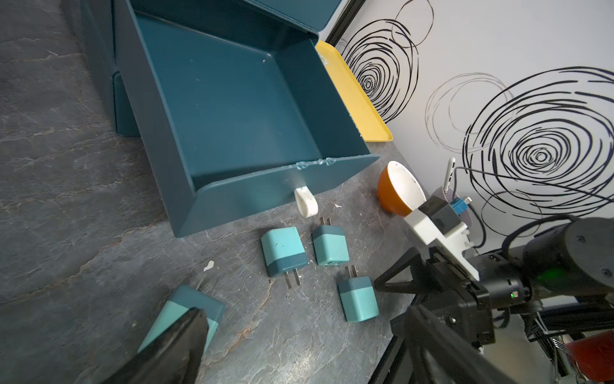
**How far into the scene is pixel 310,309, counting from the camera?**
24.6 centimetres

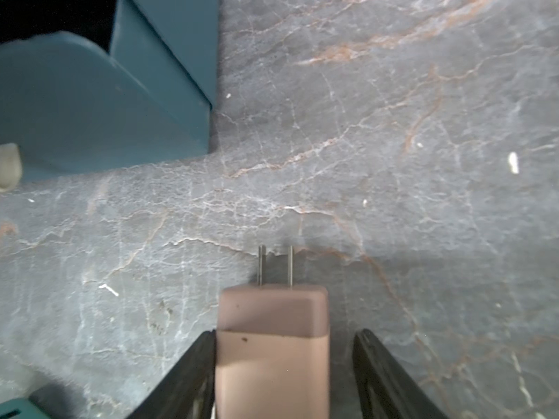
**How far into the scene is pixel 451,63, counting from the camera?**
11.1 centimetres

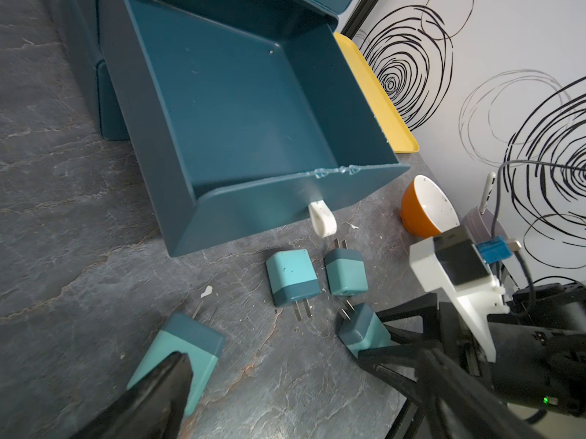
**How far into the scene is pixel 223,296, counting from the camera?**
21.2 centimetres

